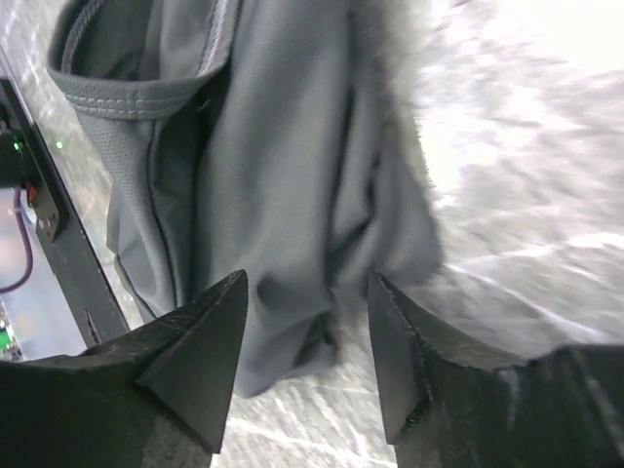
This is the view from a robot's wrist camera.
**Can you tell how far the spot at (172, 447) is from the camera?**
Around 8 centimetres.

**Between the spot at (148, 218) and the spot at (180, 438), which is further from where the shot was taken?**
The spot at (148, 218).

**How far into the scene is the spot at (470, 30), counting from the camera?**
Around 13 centimetres.

**Which lies at the greater depth: the spot at (477, 437) or the spot at (259, 46)?**
The spot at (259, 46).

